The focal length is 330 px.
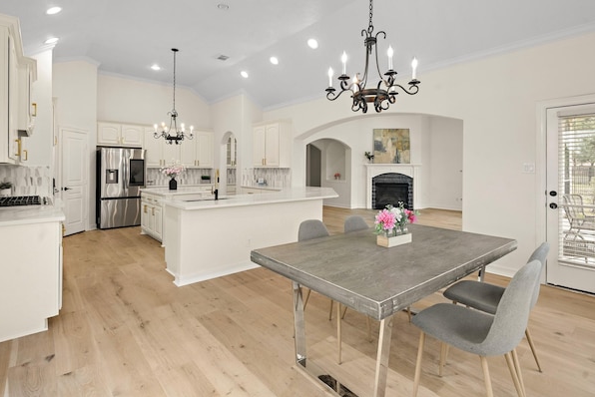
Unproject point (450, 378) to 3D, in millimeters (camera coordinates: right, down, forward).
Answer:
(949, 1117, 2032)

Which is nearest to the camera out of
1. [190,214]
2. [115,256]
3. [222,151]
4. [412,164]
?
[190,214]

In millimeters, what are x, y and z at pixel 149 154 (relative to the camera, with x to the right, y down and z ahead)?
(-3358, -1005, 7331)

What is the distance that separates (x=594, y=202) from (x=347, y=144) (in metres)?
7.01

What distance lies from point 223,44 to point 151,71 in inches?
96.1

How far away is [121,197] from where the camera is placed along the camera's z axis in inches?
263

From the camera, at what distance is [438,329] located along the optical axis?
1.71 meters

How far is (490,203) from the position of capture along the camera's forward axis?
4.08 meters

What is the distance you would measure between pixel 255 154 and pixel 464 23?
194 inches

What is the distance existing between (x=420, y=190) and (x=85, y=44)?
9013mm

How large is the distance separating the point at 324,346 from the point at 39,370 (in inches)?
74.2

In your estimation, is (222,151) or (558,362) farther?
(222,151)

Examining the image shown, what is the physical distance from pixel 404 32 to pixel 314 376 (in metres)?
4.10

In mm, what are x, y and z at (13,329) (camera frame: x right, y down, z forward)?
(-2155, 996, 2453)

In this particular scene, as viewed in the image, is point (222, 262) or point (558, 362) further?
point (222, 262)

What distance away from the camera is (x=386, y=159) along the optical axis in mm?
10100

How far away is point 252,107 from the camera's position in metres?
7.67

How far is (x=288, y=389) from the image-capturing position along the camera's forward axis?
6.33 feet

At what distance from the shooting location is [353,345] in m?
2.41

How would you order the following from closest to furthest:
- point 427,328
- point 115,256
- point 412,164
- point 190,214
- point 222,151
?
1. point 427,328
2. point 190,214
3. point 115,256
4. point 222,151
5. point 412,164

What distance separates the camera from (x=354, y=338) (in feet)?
8.24

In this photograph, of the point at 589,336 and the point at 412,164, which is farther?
the point at 412,164

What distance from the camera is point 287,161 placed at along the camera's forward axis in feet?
23.0
